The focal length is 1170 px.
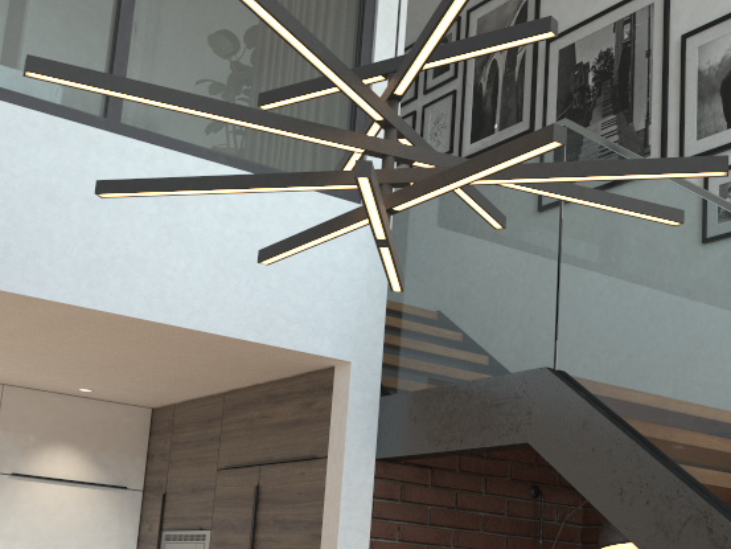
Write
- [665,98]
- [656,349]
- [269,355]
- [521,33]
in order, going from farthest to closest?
1. [665,98]
2. [269,355]
3. [656,349]
4. [521,33]

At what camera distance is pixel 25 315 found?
15.0 ft

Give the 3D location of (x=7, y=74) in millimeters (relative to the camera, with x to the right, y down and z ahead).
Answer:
(-1337, -742, 4411)

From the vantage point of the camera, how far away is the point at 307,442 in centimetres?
513

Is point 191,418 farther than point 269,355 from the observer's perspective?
Yes

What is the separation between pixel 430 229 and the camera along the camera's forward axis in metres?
5.04

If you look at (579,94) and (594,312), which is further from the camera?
(579,94)

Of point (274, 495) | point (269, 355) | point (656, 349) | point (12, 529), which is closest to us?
point (656, 349)

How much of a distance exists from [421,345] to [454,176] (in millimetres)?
3159

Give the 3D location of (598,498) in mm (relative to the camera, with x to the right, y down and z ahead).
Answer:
(762, 732, 3811)

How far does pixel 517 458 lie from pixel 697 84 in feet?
6.29

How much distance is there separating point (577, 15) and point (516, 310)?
2527 mm

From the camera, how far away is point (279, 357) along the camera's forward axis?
197 inches

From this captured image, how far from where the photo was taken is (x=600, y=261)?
162 inches

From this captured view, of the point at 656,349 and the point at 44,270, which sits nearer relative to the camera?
the point at 656,349

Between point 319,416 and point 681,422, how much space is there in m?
1.88

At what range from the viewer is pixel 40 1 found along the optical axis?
4544 mm

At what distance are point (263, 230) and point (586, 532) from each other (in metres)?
2.12

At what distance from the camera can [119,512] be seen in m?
6.42

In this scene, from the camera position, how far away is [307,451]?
511 cm

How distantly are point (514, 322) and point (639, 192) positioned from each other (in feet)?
2.34

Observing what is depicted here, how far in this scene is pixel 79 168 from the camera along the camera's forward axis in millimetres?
4448

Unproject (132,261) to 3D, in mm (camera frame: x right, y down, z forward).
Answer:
(-893, -49, 4498)
